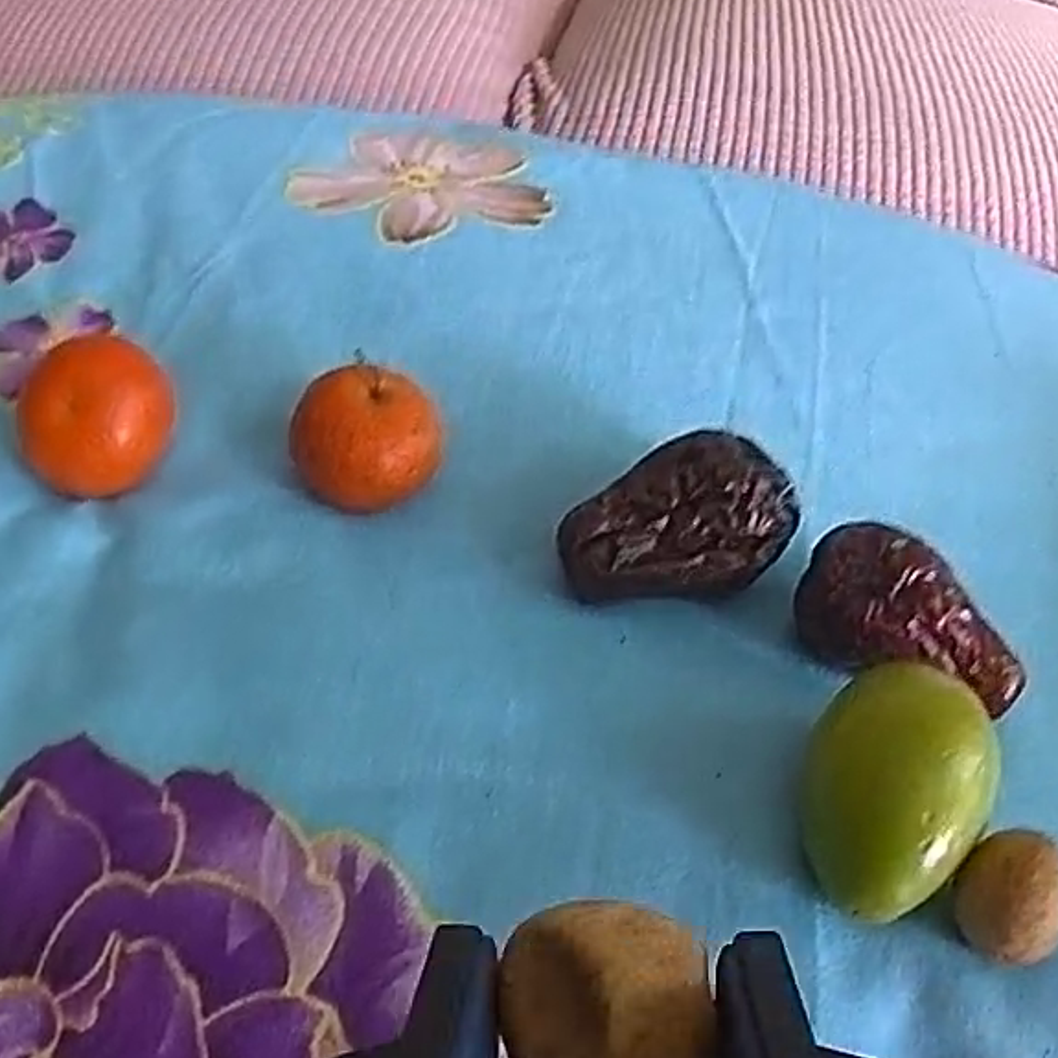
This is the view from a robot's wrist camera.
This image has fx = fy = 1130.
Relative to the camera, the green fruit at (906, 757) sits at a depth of 20 centimeters.
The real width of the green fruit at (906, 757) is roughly 4 centimeters.
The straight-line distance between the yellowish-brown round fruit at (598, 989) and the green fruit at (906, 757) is 11 centimeters.
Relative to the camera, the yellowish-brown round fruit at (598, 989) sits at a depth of 11 centimeters.
